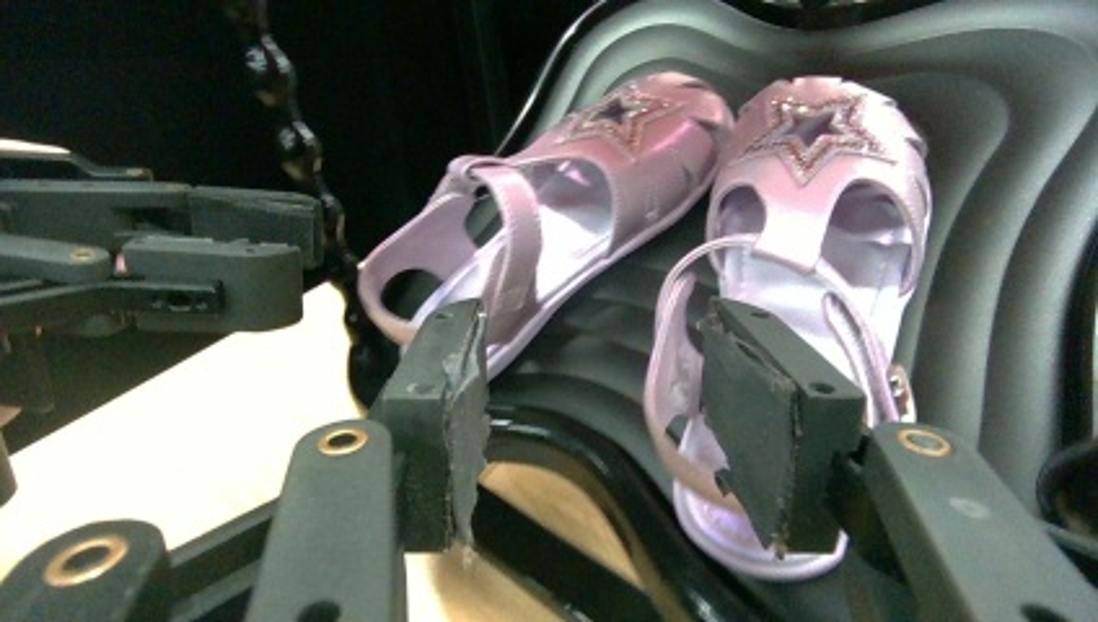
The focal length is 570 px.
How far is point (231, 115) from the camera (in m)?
1.009
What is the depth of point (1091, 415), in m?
0.152
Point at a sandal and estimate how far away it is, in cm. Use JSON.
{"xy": [615, 172], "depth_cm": 21.5}
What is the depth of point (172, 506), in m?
0.340
